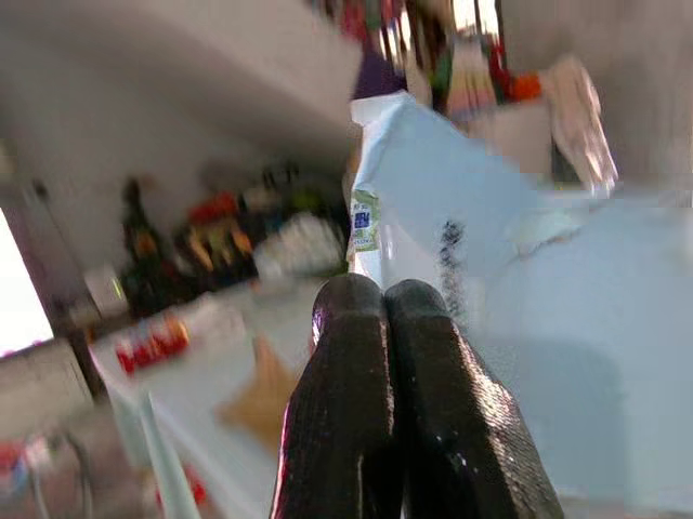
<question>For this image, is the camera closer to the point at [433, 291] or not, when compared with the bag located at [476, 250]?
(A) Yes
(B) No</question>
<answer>(A) Yes</answer>
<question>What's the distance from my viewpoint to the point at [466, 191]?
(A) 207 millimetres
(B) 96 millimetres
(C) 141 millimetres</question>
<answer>(C) 141 millimetres</answer>
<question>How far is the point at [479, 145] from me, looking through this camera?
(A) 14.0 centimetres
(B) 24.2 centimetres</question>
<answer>(A) 14.0 centimetres</answer>
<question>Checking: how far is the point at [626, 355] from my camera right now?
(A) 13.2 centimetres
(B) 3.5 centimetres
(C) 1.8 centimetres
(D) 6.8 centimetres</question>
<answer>(A) 13.2 centimetres</answer>
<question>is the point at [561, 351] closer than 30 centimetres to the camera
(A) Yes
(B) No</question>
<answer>(A) Yes</answer>
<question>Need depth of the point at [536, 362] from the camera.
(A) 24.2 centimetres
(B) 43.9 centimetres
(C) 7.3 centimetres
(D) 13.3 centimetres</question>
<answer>(D) 13.3 centimetres</answer>
